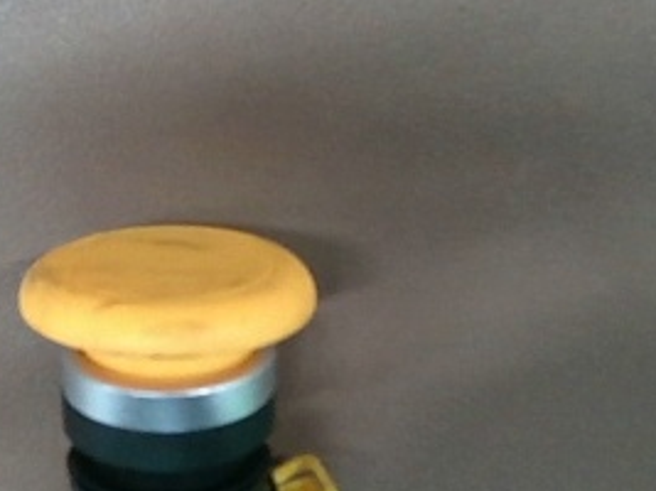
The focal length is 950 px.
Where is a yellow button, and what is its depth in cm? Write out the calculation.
Position in the image: (168, 305)
Endpoints: (20, 306), (313, 306)
Apparent size = 313 − 20 = 293 px
Physical size ≈ 3.7 cm
Distance from the camera = focal length × physical size ÷ apparent size = 950 × 3.7 ÷ 293 = 12.0 cm
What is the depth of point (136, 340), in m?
0.113
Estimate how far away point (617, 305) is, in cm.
14.7
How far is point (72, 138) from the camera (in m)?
0.140
